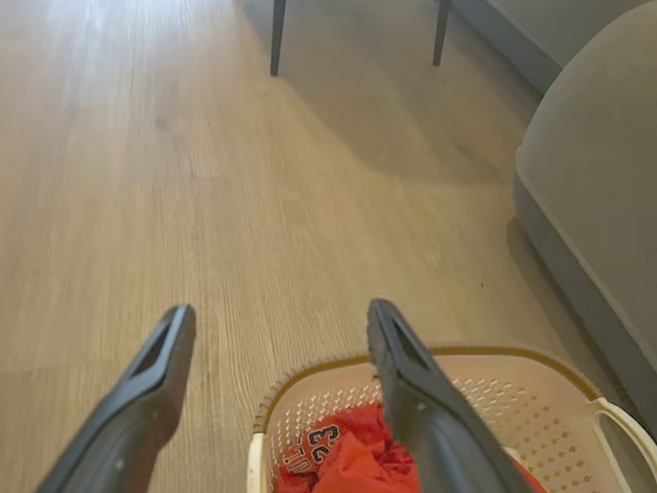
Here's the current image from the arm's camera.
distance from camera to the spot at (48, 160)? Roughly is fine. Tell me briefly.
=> Roughly 0.71 meters.
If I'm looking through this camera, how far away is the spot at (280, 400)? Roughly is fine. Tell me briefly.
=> Around 0.34 meters.
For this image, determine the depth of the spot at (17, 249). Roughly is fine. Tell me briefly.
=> Estimated at 0.59 meters.
